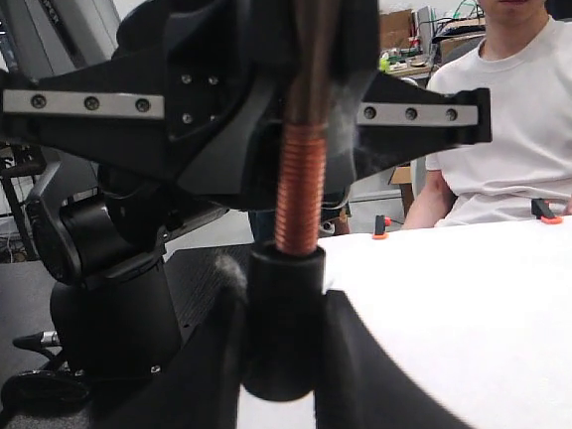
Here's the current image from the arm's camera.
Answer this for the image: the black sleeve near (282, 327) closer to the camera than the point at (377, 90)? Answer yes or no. yes
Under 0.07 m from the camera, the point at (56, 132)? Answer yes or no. no
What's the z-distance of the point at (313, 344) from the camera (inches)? 4.2
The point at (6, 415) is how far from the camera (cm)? 40.0
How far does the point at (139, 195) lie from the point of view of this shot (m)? 0.260
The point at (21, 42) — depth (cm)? 35.9
